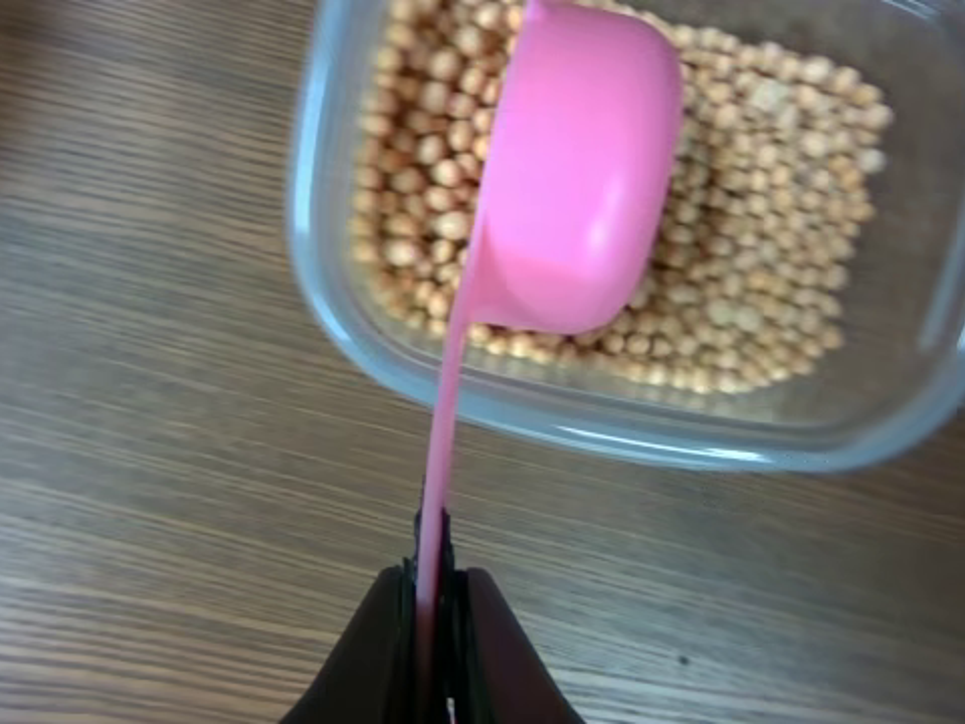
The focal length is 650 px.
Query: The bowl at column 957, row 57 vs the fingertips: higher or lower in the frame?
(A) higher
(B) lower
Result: A
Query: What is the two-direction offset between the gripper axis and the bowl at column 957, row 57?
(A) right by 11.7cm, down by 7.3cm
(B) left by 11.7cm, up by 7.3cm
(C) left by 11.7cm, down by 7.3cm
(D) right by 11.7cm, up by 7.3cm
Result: D
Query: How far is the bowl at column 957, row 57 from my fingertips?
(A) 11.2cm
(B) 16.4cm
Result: B
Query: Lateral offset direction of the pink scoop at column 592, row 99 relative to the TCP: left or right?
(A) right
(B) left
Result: A
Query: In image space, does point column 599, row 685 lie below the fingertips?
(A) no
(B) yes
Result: B
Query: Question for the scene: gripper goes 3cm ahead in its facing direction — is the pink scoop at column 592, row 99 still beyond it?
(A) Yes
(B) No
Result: A
